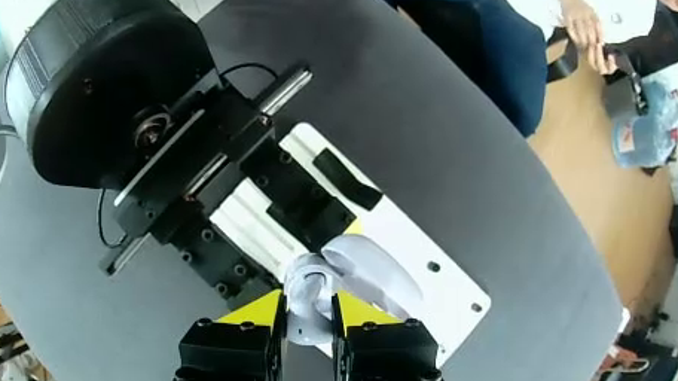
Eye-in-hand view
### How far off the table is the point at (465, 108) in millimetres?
It's 0 mm up.

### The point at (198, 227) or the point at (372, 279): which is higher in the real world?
The point at (372, 279) is higher.

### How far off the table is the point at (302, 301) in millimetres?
Its height is 195 mm.

